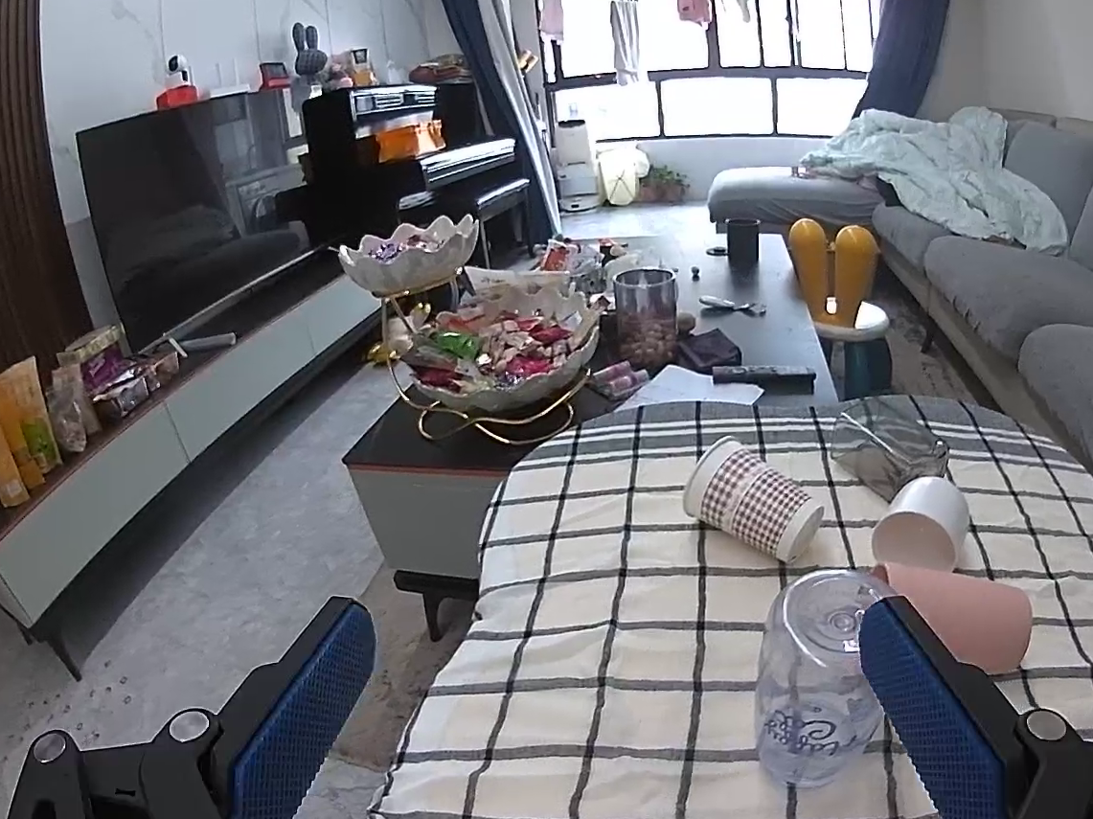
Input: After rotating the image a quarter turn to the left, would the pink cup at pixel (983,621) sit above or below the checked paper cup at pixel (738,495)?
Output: above
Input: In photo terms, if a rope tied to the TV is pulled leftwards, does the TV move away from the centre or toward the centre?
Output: away from the centre
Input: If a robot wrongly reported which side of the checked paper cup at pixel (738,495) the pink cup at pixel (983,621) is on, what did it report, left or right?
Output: left
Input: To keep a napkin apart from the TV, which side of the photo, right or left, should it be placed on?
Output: right
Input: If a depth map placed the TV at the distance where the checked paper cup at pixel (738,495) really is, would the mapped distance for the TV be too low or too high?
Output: too low
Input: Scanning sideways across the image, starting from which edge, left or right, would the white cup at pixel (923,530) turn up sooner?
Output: right
